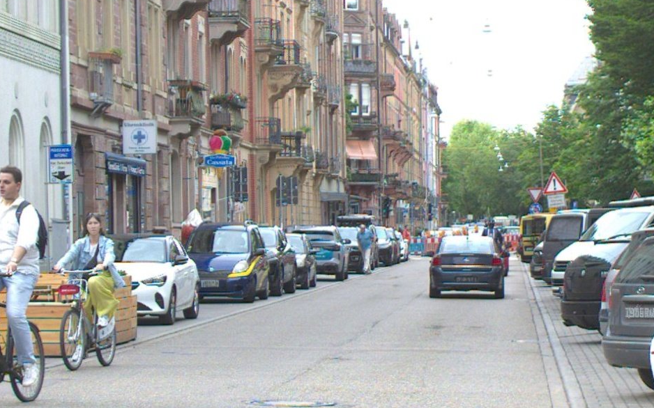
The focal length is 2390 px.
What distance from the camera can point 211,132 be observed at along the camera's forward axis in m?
66.7

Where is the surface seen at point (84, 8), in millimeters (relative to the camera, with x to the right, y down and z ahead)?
(-5016, -4034, 49361)

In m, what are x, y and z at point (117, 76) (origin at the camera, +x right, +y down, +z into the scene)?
(-4.64, -2.80, 52.85)

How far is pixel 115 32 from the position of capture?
52.9 meters

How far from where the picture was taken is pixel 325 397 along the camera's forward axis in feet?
71.7

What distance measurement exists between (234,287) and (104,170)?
504cm

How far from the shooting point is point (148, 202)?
188ft

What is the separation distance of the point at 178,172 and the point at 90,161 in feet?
53.0

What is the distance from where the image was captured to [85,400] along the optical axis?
68.4ft

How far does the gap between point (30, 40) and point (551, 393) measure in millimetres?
23356

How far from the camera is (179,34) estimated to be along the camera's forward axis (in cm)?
6281

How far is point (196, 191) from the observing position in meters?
66.7

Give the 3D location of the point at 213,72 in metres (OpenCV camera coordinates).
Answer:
(-3.33, -3.81, 69.87)

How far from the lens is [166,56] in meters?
60.3

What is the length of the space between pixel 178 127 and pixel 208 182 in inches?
257

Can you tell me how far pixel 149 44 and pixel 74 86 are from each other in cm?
1008

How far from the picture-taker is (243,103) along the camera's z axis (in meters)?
76.5
